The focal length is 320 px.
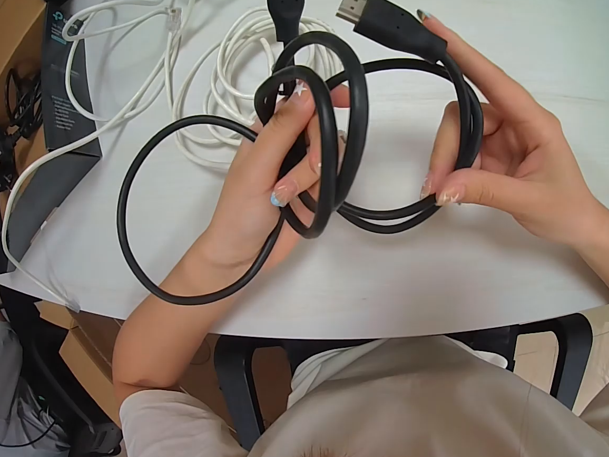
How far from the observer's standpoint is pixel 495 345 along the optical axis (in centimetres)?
39.4

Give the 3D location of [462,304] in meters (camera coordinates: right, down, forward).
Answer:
(0.123, 0.063, 0.229)

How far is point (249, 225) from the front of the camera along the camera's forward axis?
0.175 m

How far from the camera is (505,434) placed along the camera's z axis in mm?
159

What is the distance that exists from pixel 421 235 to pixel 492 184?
0.318ft

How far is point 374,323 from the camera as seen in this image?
247 millimetres

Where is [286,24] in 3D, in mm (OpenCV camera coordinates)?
(-14, -105, 145)

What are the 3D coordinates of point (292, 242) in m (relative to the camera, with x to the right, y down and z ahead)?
(-0.008, 0.009, 0.204)

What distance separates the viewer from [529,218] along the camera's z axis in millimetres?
138

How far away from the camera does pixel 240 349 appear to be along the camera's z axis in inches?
17.41

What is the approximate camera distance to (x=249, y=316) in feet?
0.887

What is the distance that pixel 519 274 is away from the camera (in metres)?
0.215

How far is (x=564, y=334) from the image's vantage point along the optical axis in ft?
1.134
